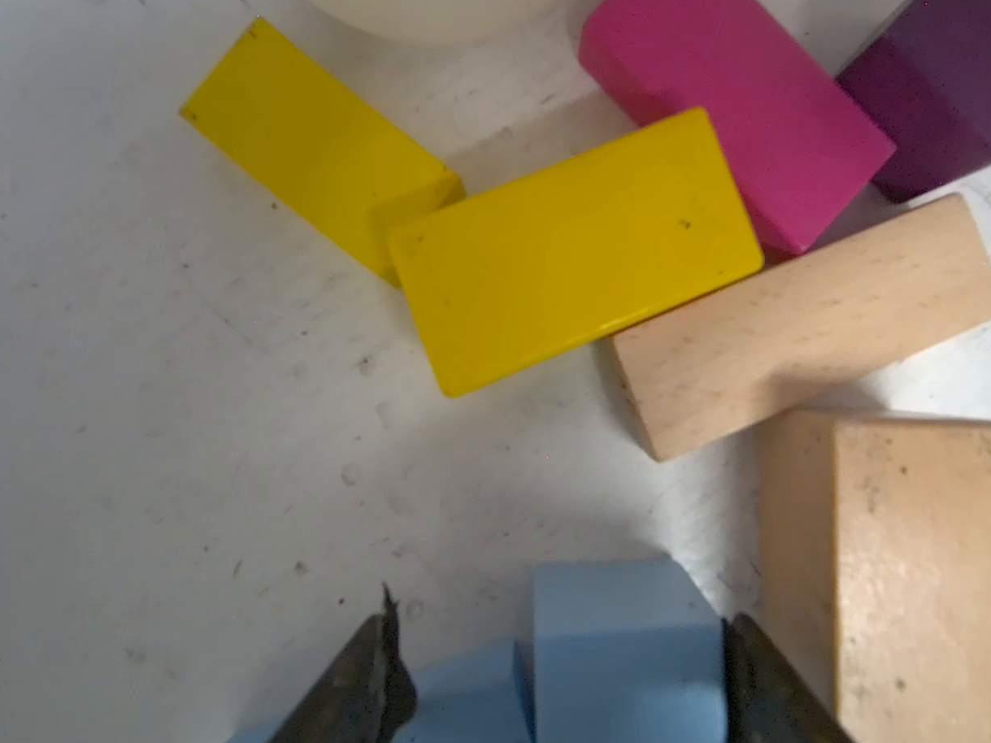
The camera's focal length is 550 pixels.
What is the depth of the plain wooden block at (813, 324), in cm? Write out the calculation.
Physical size ~ 7.5 cm
Edge pixels: (629, 402), (985, 252)
Size in pixels = sqrt((985 - 629)**2 + (402 - 252)**2) = 386 px
Distance = focal length * physical size / size in pixels = 550 * 7.5 / 386 = 10.7 cm
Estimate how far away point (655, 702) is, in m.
0.081
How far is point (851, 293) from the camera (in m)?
0.105
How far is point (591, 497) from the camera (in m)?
0.115
